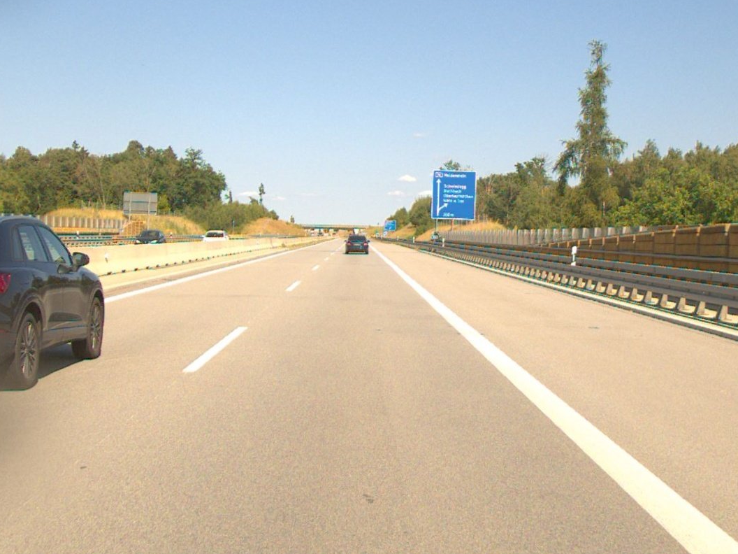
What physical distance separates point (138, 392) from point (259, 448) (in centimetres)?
303

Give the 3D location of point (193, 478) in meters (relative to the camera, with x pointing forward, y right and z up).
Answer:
(7.03, -1.08, -1.18)

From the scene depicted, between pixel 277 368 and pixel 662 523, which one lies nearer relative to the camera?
pixel 662 523

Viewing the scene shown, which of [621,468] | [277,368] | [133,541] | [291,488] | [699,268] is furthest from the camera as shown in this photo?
[699,268]

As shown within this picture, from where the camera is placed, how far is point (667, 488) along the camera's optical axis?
6.89 meters

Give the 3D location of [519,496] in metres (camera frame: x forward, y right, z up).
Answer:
(6.67, 0.88, -1.23)

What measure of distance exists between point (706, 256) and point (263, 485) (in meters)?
19.9

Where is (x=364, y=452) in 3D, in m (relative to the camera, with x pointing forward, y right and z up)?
(7.96, -0.03, -1.17)

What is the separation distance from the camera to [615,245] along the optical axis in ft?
113

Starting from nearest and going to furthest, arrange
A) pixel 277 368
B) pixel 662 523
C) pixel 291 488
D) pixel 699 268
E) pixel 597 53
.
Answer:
pixel 662 523 < pixel 291 488 < pixel 277 368 < pixel 699 268 < pixel 597 53

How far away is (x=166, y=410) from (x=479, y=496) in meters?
3.82

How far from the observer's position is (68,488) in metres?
6.78

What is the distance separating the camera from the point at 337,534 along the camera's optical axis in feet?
19.3

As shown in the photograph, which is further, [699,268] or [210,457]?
[699,268]

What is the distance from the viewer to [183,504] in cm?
635

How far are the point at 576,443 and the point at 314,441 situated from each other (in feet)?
6.31

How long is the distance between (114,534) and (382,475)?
6.32 ft

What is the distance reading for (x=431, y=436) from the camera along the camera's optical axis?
28.2ft

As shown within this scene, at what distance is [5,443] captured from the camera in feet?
26.3

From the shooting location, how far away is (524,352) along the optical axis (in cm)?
1464

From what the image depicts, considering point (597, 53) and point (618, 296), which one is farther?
point (597, 53)

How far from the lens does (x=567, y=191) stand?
65.9 m

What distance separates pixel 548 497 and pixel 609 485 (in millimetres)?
541
